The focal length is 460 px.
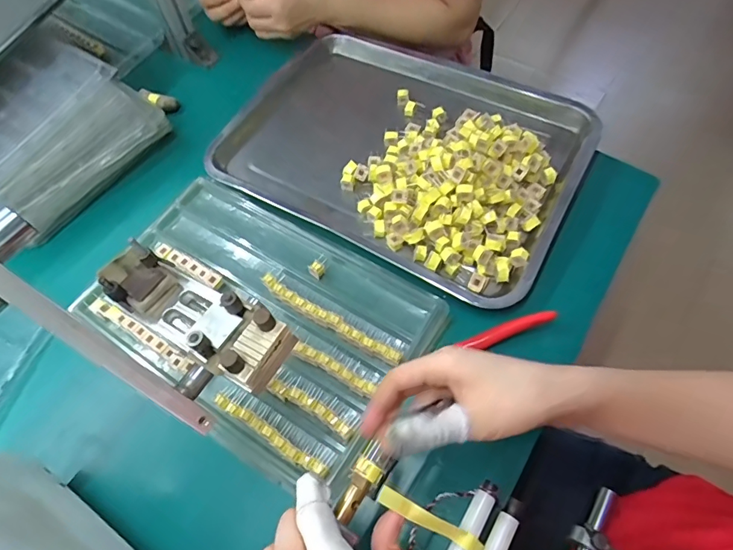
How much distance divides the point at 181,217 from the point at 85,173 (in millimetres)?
111

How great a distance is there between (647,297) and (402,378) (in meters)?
1.725

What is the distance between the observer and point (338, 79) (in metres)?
0.596

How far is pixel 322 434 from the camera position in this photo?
0.392 metres

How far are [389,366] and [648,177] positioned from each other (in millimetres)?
356

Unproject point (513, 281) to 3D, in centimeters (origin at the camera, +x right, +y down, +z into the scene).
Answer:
(14.4, 0.6, 45.3)

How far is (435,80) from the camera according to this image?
22.76 inches

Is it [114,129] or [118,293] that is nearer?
[118,293]

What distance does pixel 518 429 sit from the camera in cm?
28.4

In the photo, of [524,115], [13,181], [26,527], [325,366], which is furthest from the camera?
[524,115]

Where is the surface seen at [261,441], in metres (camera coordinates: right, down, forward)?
(-0.087, 0.139, 0.387)

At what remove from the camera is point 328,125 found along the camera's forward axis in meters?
0.559

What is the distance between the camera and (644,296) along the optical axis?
1677mm

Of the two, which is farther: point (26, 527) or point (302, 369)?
point (302, 369)

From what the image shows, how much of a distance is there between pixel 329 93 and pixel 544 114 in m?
0.259

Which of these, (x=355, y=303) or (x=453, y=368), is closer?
(x=453, y=368)

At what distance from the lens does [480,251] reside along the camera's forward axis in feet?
1.449

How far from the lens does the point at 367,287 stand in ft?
1.503

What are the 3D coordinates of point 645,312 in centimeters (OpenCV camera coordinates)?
(103.9, 13.8, 172.7)

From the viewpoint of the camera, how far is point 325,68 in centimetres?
59.3

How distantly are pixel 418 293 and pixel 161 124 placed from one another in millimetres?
358

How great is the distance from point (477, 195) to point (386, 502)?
0.301 meters

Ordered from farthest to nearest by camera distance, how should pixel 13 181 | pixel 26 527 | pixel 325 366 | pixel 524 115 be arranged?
pixel 524 115 > pixel 13 181 > pixel 325 366 > pixel 26 527
